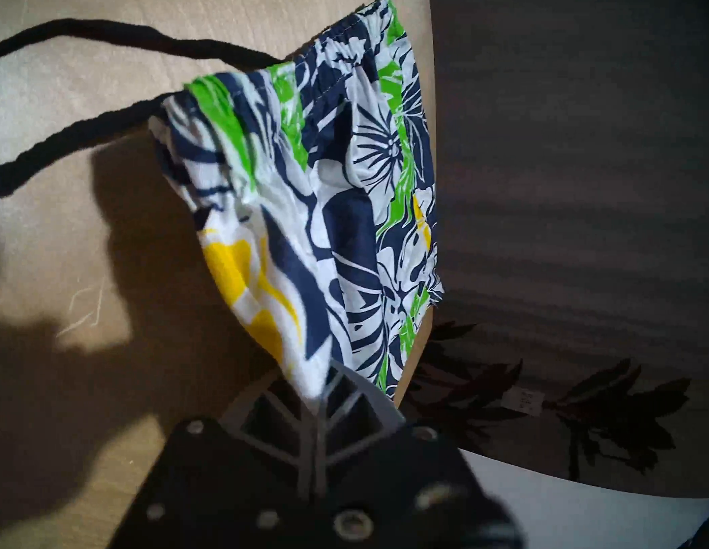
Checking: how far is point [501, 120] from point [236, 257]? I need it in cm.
about 96.0 cm
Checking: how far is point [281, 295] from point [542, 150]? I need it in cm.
about 97.9 cm
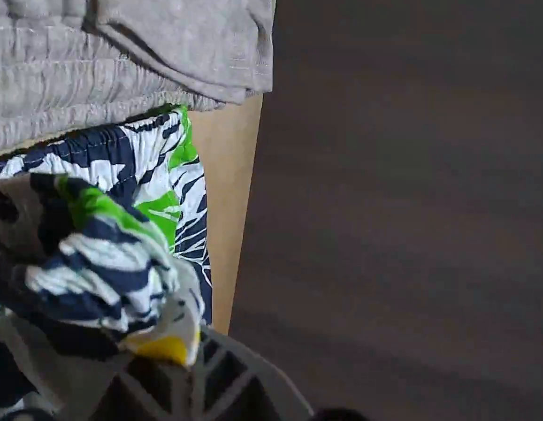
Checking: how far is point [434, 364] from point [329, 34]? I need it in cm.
about 70.2 cm
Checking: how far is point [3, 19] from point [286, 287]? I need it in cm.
about 93.5 cm
